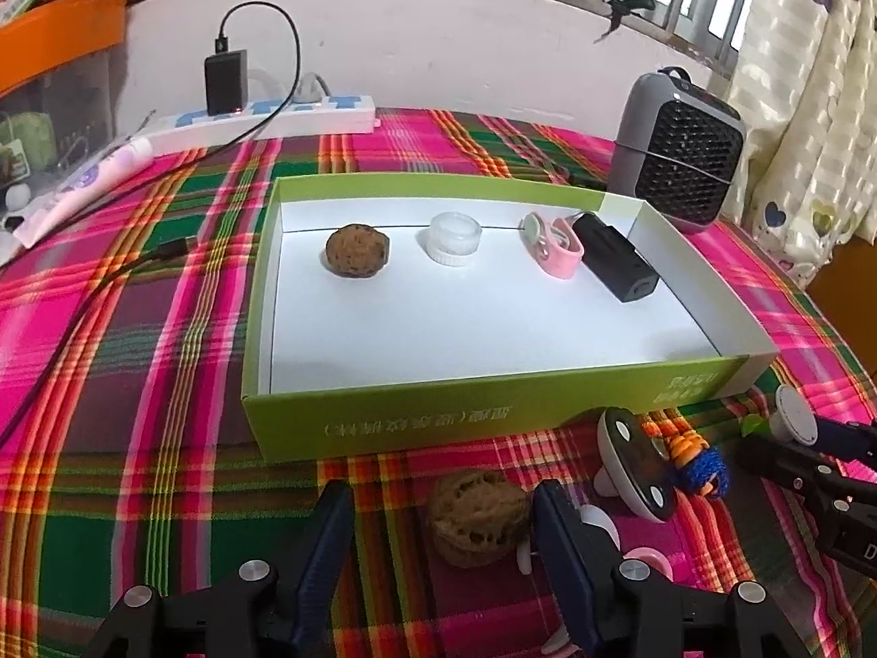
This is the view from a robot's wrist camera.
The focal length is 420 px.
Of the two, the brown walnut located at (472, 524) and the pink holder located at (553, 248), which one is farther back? the pink holder
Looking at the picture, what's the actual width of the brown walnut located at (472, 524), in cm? The brown walnut located at (472, 524): about 2.8 centimeters.
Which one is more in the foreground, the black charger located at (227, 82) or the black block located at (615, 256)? The black block is the nearer one.
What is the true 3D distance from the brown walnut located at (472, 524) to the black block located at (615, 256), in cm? That's roughly 18.1 centimeters.
